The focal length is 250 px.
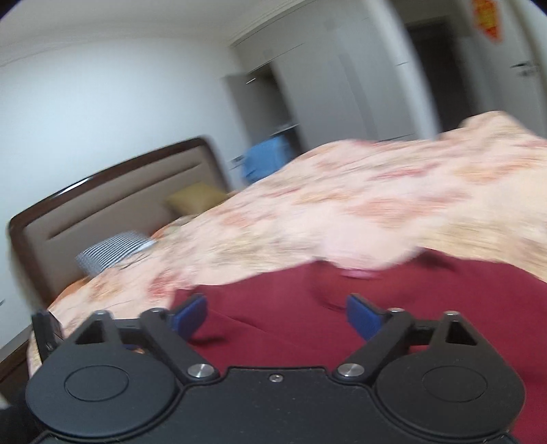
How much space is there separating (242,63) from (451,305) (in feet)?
11.016

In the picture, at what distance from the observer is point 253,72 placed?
2696 millimetres

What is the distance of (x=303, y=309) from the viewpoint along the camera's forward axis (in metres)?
0.306

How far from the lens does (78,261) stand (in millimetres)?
1096

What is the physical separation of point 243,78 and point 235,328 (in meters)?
3.180

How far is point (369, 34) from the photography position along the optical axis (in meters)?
1.811

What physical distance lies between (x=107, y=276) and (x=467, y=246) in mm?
1005

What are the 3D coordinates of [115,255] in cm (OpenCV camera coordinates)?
(-79.2, 9.4, 106.1)

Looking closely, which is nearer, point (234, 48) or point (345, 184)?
point (345, 184)

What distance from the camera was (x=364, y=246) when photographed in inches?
16.66

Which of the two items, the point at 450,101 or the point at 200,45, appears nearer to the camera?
the point at 200,45

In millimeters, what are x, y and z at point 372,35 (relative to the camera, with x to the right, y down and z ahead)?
(916, -1967, 1798)

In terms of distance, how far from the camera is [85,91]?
4.489ft

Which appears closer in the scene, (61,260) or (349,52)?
(61,260)

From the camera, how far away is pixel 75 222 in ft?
3.998

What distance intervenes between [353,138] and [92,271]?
252.5cm

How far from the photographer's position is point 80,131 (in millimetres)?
1383
